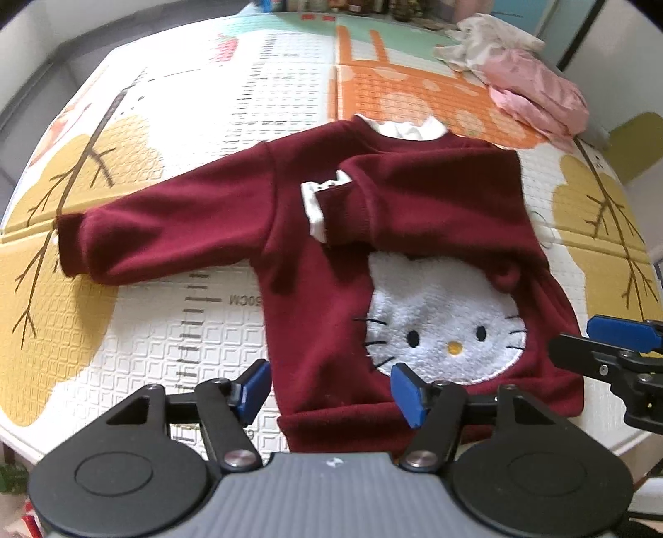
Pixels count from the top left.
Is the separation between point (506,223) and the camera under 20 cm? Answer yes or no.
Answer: no
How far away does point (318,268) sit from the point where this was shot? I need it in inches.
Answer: 10.0 in
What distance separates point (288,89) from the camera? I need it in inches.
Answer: 13.4 in
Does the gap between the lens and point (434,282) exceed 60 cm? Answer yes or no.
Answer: no
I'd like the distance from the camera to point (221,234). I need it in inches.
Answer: 9.5 in
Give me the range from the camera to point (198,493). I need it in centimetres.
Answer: 4.5 cm
